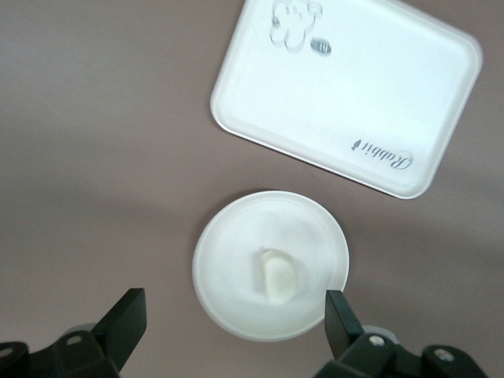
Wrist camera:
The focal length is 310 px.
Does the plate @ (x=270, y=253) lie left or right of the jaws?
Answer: The side of the gripper that the plate @ (x=270, y=253) is on is the right.
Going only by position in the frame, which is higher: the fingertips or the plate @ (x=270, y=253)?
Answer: In the frame, the plate @ (x=270, y=253) appears higher than the fingertips.
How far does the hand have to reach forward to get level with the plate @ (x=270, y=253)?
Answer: Measured along the approach axis, the fingertips are short of the plate @ (x=270, y=253) by 22.8 centimetres.
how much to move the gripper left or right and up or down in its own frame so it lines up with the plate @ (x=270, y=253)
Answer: Aligning the claw with the plate @ (x=270, y=253) in gripper coordinates takes 3.1 centimetres to the right and 3.7 centimetres down.
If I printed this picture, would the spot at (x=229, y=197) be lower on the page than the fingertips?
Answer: No.
